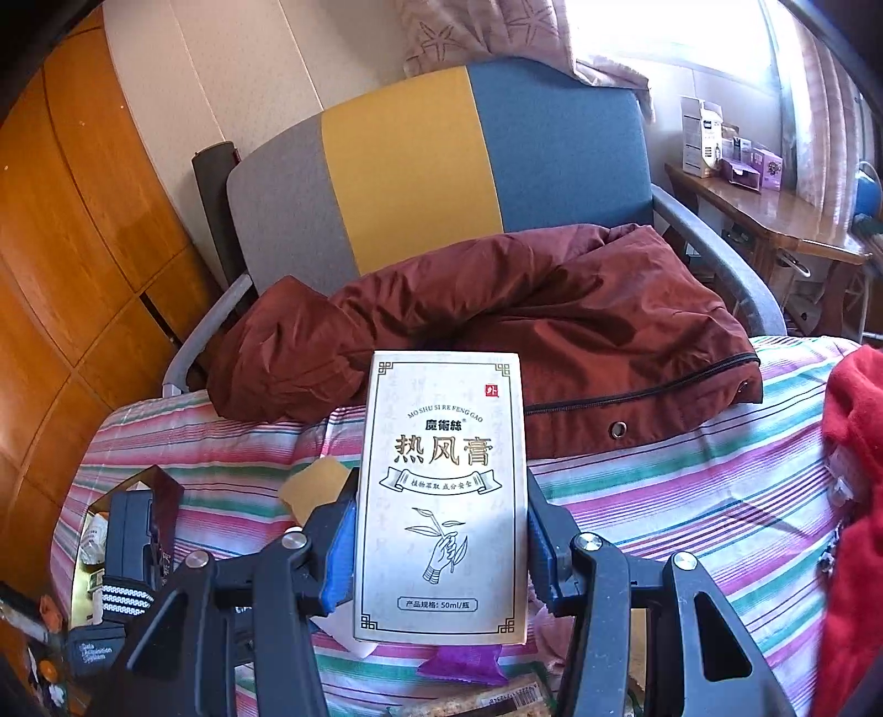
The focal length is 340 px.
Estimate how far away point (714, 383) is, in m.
0.209
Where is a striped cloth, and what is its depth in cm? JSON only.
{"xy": [663, 497], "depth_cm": 20.9}
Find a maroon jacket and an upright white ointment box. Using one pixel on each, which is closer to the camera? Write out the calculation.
Maroon jacket: pixel (525, 331), depth ≈ 26.1 cm
Upright white ointment box: pixel (442, 497), depth ≈ 9.5 cm
Compare the depths: 9.5 < 26.1
Closer to the camera: upright white ointment box
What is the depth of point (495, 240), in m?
0.281
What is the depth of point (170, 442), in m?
0.410
